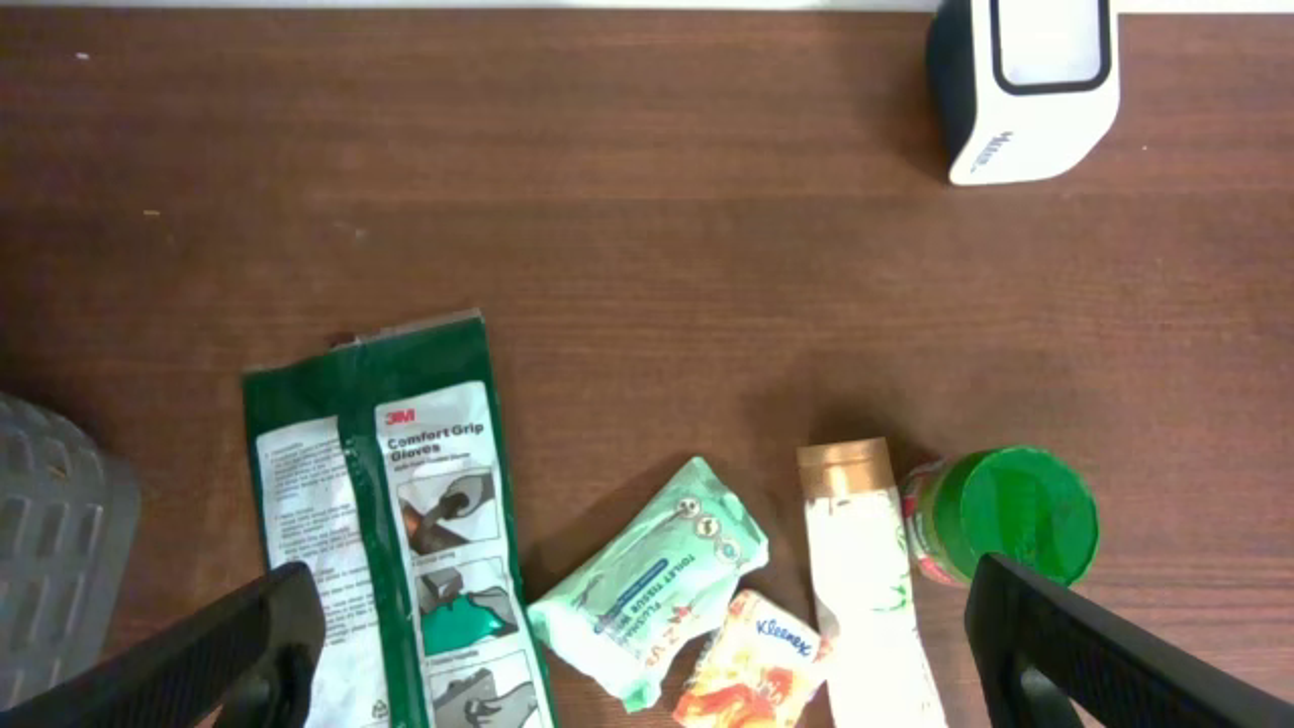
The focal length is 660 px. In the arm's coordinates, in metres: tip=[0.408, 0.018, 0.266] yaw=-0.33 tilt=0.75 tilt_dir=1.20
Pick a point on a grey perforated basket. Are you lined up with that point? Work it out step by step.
Grey perforated basket: pixel (69, 492)
Spot straight below the gripper: (624, 571)
Gap right in the picture ≈ -0.256 m
Gap up in the picture ≈ 0.031 m
Picture right, in the arm's axes = (cos(yaw), sin(yaw)) = (cos(-0.33), sin(-0.33)) = (0.946, -0.324)
Picture up, in the arm's axes = (-sin(yaw), cos(yaw)) = (0.324, 0.946)
Move = gap right × picture right + gap up × picture up = -0.256 × (0.946, -0.324) + 0.031 × (0.324, 0.946) = (-0.232, 0.112) m
Target = tip + move = (0.408, 0.018) + (-0.232, 0.112) = (0.176, 0.130) m
Distance to move = √((-0.232)² + 0.112²) = 0.258 m
Lined up (within 0.02 m)? 0.258 ≥ 0.02, so no
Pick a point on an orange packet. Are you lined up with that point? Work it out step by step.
Orange packet: pixel (761, 668)
Spot straight below the gripper: (624, 571)
Gap right in the picture ≈ 0.070 m
Gap up in the picture ≈ -0.047 m
Picture right, in the arm's axes = (cos(yaw), sin(yaw)) = (cos(-0.33), sin(-0.33)) = (0.946, -0.324)
Picture up, in the arm's axes = (-sin(yaw), cos(yaw)) = (0.324, 0.946)
Move = gap right × picture right + gap up × picture up = 0.070 × (0.946, -0.324) + (-0.047) × (0.324, 0.946) = (0.051, -0.067) m
Target = tip + move = (0.408, 0.018) + (0.051, -0.067) = (0.459, -0.049) m
Distance to move = √(0.051² + (-0.067)²) = 0.084 m
Lined up (within 0.02 m)? 0.084 ≥ 0.02, so no
